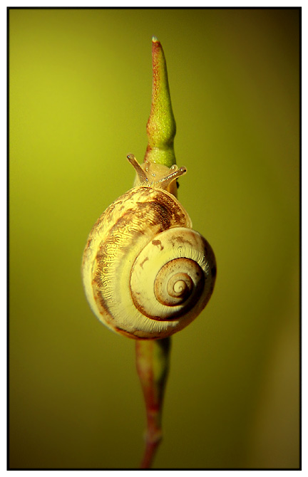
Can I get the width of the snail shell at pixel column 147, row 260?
1.2 cm.

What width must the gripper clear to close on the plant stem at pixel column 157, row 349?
0.3 cm.

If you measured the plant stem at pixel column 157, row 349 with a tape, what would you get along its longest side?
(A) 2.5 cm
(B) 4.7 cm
(B)

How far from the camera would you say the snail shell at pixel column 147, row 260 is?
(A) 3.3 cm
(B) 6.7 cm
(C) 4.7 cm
(C)

